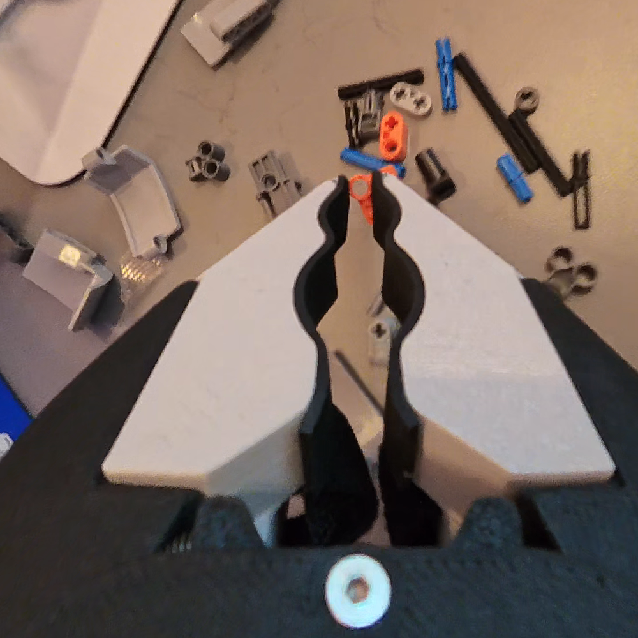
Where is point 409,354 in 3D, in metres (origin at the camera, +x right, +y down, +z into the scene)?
(0.014, 0.005, 0.081)

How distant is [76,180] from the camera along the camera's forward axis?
228 mm

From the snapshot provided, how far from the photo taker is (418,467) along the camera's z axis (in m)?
0.07

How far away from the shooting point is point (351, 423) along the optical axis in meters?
0.18

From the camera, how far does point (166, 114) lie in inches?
8.18

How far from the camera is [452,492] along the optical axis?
0.07m

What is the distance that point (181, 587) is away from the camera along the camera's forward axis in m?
0.06

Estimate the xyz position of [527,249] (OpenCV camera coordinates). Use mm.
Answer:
(67, -23, 155)

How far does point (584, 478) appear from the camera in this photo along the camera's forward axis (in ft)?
0.21

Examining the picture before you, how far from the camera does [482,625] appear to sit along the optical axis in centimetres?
5.1

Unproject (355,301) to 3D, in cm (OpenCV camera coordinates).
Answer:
(1.4, -0.8, 17.9)

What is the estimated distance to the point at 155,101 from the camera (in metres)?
0.21
